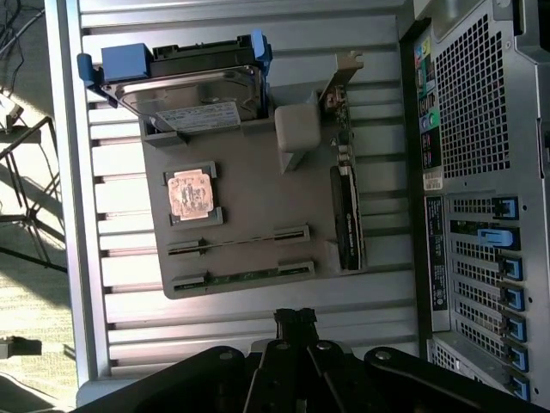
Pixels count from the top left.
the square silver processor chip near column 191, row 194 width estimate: 0.043 meters.
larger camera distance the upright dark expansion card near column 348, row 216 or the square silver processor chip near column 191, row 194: The square silver processor chip.
